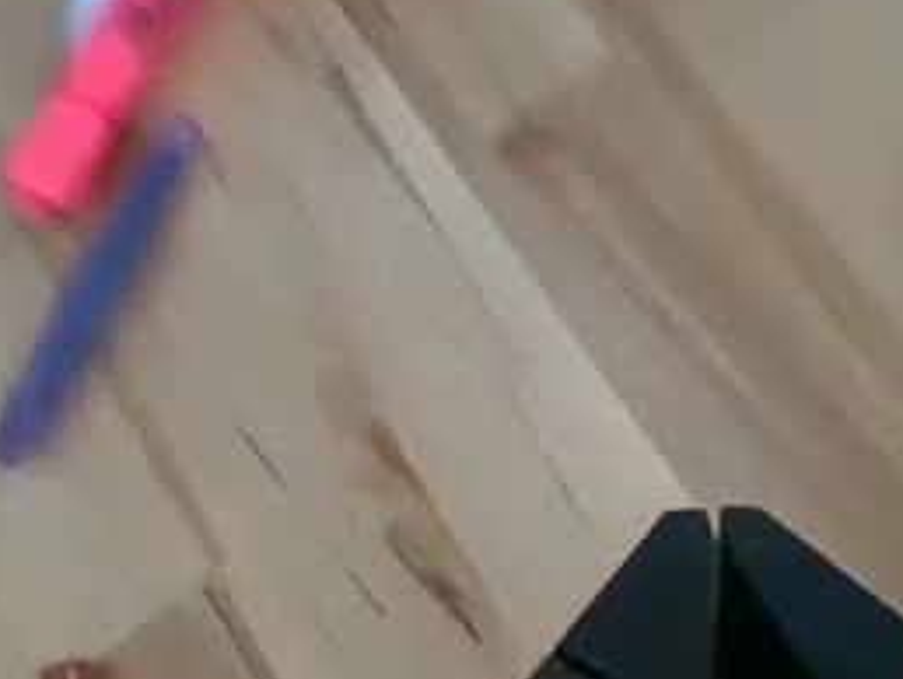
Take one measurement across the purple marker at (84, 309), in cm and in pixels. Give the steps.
Real size ≈ 9.1 cm
Endpoints: (2, 464), (187, 119)
Apparent size = √((187 - 2)² + (464 - 119)²) = 391 px
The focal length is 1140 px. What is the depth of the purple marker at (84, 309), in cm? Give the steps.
Depth = focal length · real size / apparent size = 1140 · 9.1 / 391 = 26.5 cm
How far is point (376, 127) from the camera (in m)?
0.260
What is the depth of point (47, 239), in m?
0.274
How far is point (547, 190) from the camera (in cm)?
24.7
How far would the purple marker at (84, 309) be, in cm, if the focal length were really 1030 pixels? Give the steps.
Depth = focal length · real size / apparent size = 1030 · 9.1 / 391 = 24.0 cm
